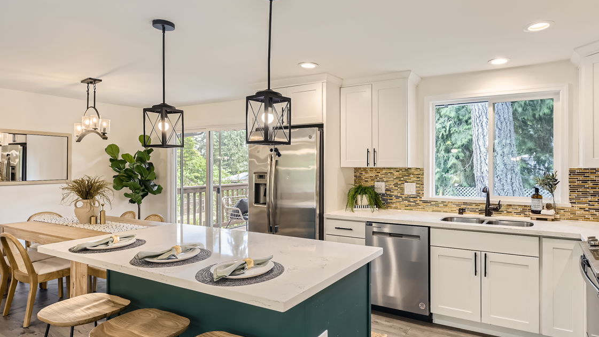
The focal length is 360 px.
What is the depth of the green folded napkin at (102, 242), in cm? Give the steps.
Opposite edges: (76, 245), (135, 239)
Real size ≈ 34.6 cm
Size in pixels = sqrt((135 - 76)^2 + (245 - 239)^2) = 59 px
Distance from the camera = focal length * real size / size in pixels = 360 * 34.6 / 59 = 211.1 cm
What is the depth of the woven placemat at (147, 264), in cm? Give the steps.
Opposite edges: (129, 263), (210, 255)
Real size ≈ 40.2 cm
Size in pixels = sqrt((210 - 129)^2 + (263 - 255)^2) = 81 px
Distance from the camera = focal length * real size / size in pixels = 360 * 40.2 / 81 = 178.7 cm
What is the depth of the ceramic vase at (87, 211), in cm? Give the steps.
Opposite edges: (74, 210), (100, 210)
Real size ≈ 27.8 cm
Size in pixels = 100 - 74 = 26 px
Distance from the camera = focal length * real size / size in pixels = 360 * 27.8 / 26 = 384.9 cm
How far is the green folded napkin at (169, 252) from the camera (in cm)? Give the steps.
Opposite edges: (135, 256), (202, 247)
Real size ≈ 34.5 cm
Size in pixels = sqrt((202 - 135)^2 + (256 - 247)^2) = 68 px
Distance from the camera = focal length * real size / size in pixels = 360 * 34.5 / 68 = 182.6 cm
